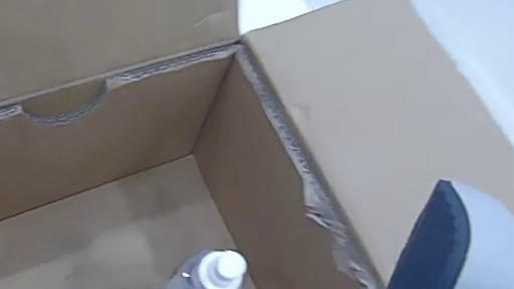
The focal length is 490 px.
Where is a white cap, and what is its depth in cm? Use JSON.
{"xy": [219, 273], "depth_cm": 28.1}
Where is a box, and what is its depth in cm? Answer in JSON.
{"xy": [9, 11], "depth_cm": 23.0}
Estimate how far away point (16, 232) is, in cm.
38.4
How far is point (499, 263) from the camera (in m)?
0.082
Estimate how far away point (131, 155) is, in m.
0.381
